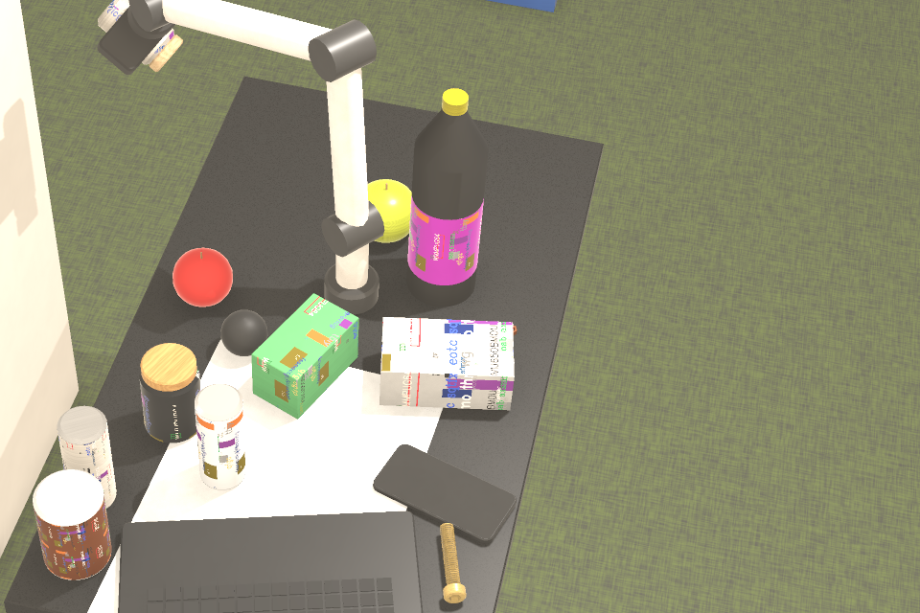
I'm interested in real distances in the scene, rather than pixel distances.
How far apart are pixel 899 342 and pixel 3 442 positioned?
165.0cm

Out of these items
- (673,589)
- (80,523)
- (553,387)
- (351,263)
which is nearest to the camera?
(80,523)

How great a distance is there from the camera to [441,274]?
7.219ft

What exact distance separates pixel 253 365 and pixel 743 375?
1.415m

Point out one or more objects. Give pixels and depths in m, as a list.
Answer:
- can [220, 436]: 1.953 m

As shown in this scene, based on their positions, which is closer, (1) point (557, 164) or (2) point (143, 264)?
(1) point (557, 164)

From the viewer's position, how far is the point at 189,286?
217.4cm

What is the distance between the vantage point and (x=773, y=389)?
3260mm

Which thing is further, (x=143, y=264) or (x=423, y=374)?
(x=143, y=264)

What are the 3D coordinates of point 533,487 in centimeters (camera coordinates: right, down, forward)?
(12.7, 31.2, 307.7)

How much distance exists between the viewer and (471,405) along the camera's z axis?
2128 millimetres

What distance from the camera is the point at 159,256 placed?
3.390 m

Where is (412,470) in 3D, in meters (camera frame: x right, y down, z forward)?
(-0.055, 0.190, 2.056)

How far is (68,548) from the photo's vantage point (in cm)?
189.1

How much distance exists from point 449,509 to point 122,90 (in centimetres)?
193.8

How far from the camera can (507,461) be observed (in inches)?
82.16

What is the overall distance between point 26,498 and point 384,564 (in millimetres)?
1210

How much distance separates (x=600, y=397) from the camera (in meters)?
3.223
